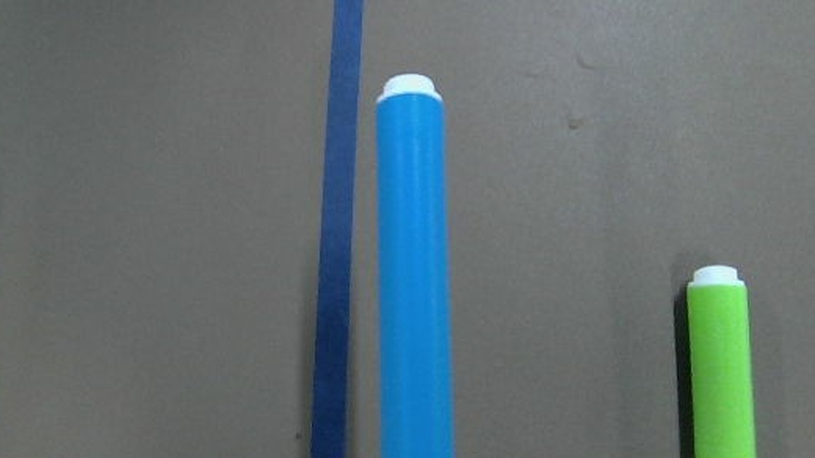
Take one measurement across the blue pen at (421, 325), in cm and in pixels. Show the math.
Real span ≈ 1.4 cm
Edges: (381, 327), (448, 325)
Apparent span = sqrt((448 - 381)^2 + (327 - 325)^2) = 67 px
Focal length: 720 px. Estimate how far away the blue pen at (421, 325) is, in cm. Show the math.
Depth = focal length * real span / apparent span = 720 * 1.4 / 67 = 15.0 cm
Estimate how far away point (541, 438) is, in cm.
20.9
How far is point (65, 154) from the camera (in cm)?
24.1
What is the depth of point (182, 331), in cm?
22.3
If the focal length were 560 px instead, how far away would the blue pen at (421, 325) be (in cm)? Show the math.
Depth = focal length * real span / apparent span = 560 * 1.4 / 67 = 11.7 cm
